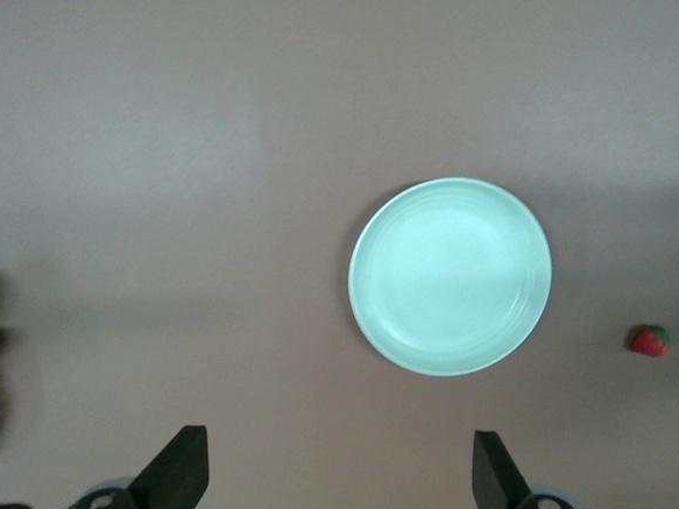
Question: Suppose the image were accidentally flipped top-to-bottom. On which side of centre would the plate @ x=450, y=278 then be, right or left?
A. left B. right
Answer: B. right

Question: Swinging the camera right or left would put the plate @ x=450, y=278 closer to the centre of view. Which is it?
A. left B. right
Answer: B. right

